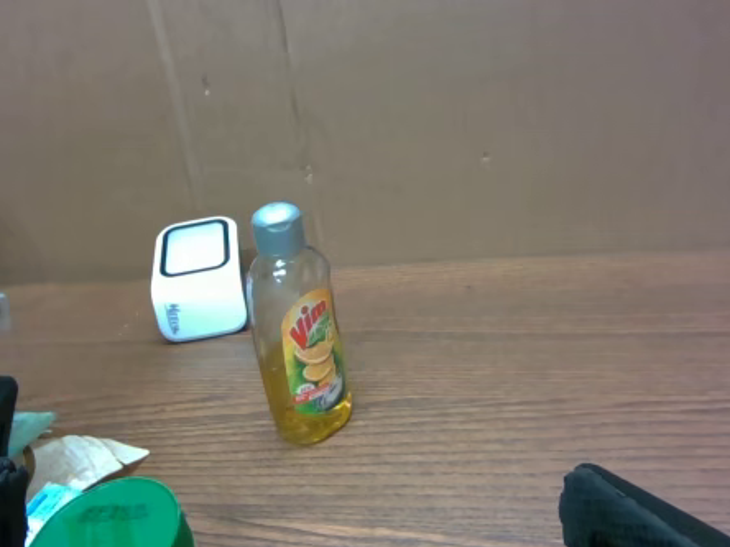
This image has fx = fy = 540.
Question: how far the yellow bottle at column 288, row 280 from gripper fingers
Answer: 239 mm

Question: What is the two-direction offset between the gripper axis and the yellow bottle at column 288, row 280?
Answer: left 13 mm, down 58 mm

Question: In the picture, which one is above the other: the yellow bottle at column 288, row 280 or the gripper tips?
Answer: the yellow bottle at column 288, row 280

